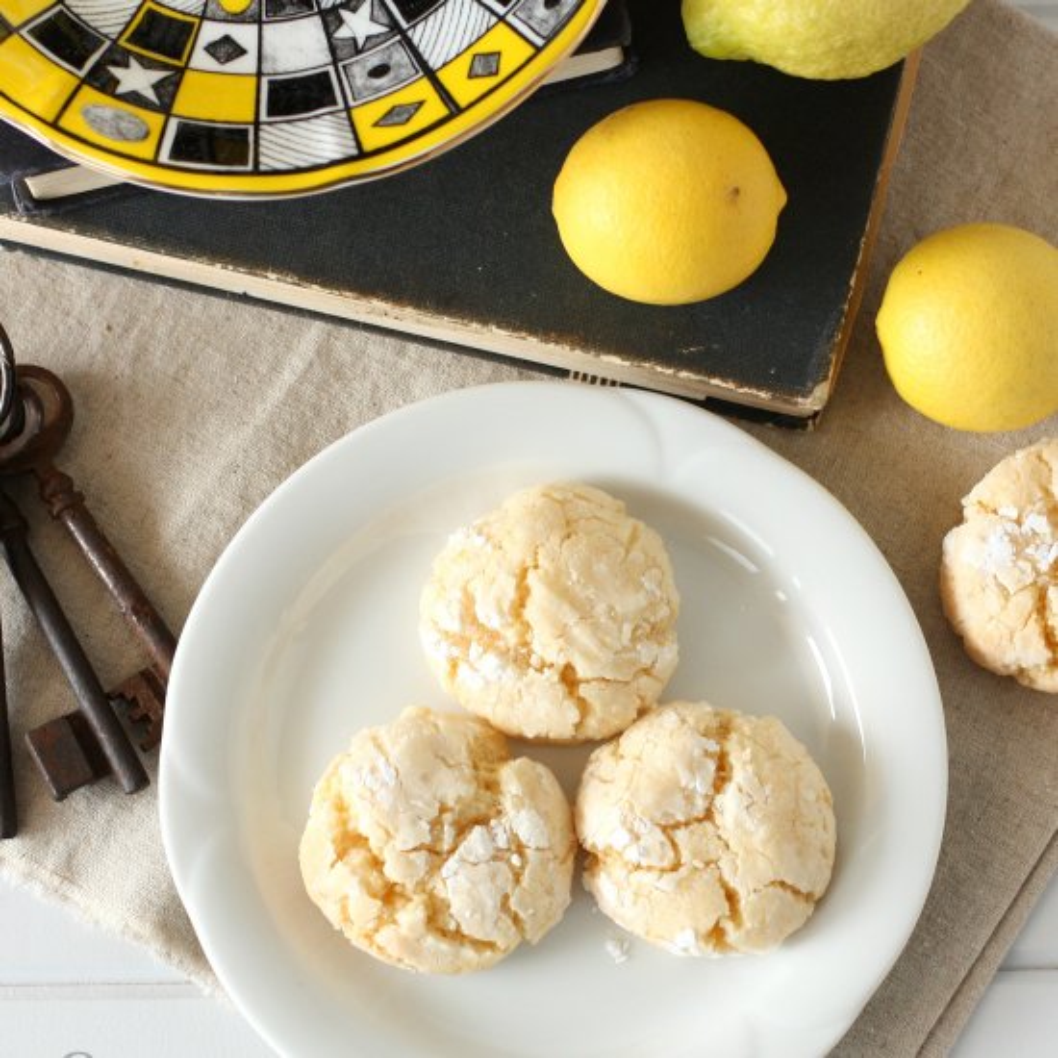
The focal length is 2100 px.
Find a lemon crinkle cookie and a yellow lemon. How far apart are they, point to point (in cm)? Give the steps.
Lemon crinkle cookie: pixel (437, 845), depth ≈ 54.3 cm
Yellow lemon: pixel (668, 202), depth ≈ 52.8 cm
Difference in the image plane ≈ 17.4 cm
Depth difference = 54.3 - 52.8 = 1.5 cm
Distance = √(difference in the image plane² + depth difference²) = √(17.4² + 1.5²) = 17.5 cm
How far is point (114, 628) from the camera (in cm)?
60.2
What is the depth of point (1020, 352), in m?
0.543
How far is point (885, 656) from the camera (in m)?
0.571
